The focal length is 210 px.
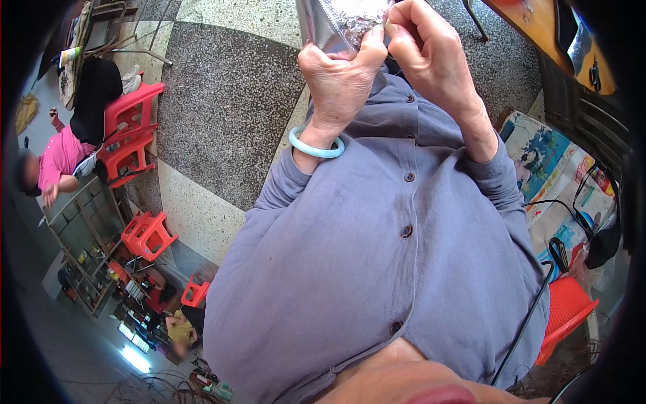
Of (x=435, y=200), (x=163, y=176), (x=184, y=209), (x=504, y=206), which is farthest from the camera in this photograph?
(x=184, y=209)

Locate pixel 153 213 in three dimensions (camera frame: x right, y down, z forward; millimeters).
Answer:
(-1903, 128, 1799)

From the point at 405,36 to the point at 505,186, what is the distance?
22.4 cm

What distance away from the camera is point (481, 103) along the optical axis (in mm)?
142

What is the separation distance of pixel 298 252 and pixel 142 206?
2.73 meters

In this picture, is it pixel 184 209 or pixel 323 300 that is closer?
pixel 323 300

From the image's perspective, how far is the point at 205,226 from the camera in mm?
1651

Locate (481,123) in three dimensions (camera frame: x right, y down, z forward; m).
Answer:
(0.157, -0.077, 0.145)

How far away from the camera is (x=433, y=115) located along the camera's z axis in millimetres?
249

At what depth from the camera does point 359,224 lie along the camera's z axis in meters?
0.20

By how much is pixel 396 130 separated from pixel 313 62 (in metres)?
0.15

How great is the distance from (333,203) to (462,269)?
0.445 feet

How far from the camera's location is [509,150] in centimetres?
55.5

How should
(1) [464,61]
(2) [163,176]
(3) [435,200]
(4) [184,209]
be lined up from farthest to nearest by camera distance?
(4) [184,209]
(2) [163,176]
(3) [435,200]
(1) [464,61]

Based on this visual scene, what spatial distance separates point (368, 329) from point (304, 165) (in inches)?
7.42

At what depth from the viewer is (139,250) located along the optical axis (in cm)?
150.3

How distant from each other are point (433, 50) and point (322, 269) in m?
0.20

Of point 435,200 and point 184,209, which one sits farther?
point 184,209

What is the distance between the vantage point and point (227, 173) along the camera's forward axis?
124.2 cm

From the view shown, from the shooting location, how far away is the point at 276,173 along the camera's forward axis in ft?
0.90

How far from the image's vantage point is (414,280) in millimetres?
132

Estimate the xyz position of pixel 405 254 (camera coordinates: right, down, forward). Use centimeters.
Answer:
(7.0, 4.3, 15.4)

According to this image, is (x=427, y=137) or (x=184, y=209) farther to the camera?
(x=184, y=209)
